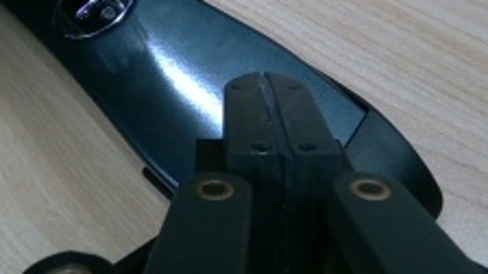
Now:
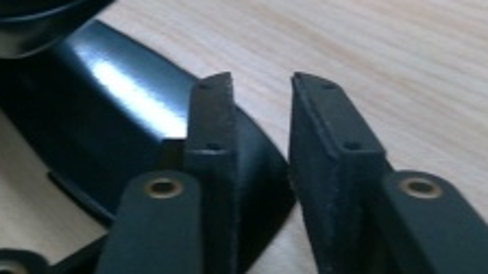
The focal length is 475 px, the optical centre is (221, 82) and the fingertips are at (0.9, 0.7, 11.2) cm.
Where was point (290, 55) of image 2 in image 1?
[394, 47]
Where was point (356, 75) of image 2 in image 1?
[473, 72]
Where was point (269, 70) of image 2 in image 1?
[370, 63]
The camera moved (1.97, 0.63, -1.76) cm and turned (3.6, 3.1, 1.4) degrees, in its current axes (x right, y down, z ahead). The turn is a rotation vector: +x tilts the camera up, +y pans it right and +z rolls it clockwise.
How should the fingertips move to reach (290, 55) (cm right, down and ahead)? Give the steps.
Match in image 1: (394, 47)
Lens distortion: small
With the camera's turn undone = (394, 47) rotated by (-3.6, -3.1, -1.4) degrees = (364, 73)
Parallax in x = 364 - 290 = 74 px
Pixels from centre = 364 - 221 = 143 px
Depth = (focal length * move right - pixels from centre * move ahead) / parallax = (475 * 1.97 - 143 * (-1.76)) / 74 = (935.75 - (-251.68)) / 74 = 1187.43 / 74 = 16.0 cm
Right of the camera = (x - centre x) * depth / focal length = (290 - 221) * 16.0 / 475 = 2.3 cm
Down from the camera = (y - centre y) * depth / focal length = (55 - 82) * 16.0 / 475 = -0.9 cm
From the fingertips = (right, down, depth) - fingertips = (2.3, -0.9, 16.0) - (0.9, 0.7, 11.2) = (1.4, -1.6, 4.8) cm
If I closed now, would that point be between the fingertips? no
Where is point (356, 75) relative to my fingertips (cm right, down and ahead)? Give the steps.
Match in image 1: (473, 72)
Lens distortion: small
With the camera's turn undone = (473, 72) rotated by (-3.6, -3.1, -1.4) degrees = (441, 96)
Parallax in x = 441 - 356 = 85 px
Pixels from centre = 441 - 221 = 220 px
Depth = (focal length * move right - pixels from centre * move ahead) / parallax = (475 * 1.97 - 220 * (-1.76)) / 85 = (935.75 - (-387.2)) / 85 = 1322.95 / 85 = 15.6 cm
Right of the camera = (x - centre x) * depth / focal length = (356 - 221) * 15.6 / 475 = 4.4 cm
Down from the camera = (y - centre y) * depth / focal length = (75 - 82) * 15.6 / 475 = -0.2 cm
From the fingertips = (right, down, depth) - fingertips = (4.4, -0.2, 15.6) - (0.9, 0.7, 11.2) = (3.5, -0.9, 4.4) cm
If I closed now, would that point be between the fingertips? no
